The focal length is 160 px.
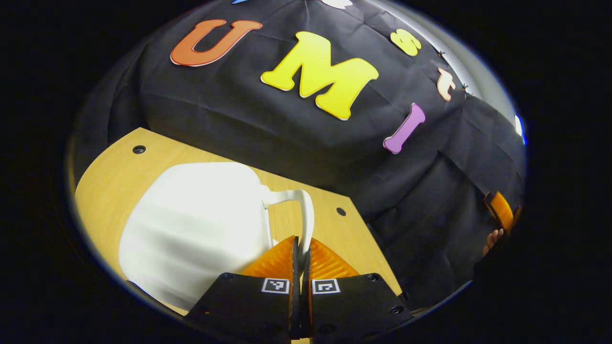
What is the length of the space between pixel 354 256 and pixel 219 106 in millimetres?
739

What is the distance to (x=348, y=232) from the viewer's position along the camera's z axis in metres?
0.547

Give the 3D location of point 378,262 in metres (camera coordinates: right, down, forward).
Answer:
(0.304, 0.416, 0.470)

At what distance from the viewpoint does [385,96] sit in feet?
1.525

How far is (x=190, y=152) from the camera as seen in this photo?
415 mm

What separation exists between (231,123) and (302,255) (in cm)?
48.2

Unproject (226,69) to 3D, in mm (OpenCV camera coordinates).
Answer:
(-245, -370, 317)

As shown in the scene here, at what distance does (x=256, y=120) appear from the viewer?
44.7 cm

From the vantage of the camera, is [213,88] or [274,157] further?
[274,157]

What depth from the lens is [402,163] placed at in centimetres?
69.0

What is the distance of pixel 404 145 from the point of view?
622 mm

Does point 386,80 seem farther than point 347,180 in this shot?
No

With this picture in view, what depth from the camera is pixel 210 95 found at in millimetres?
354

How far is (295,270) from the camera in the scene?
0.282 ft

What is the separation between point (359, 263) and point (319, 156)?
48.5 cm

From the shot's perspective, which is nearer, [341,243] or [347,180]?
[341,243]

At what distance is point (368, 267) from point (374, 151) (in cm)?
54.4
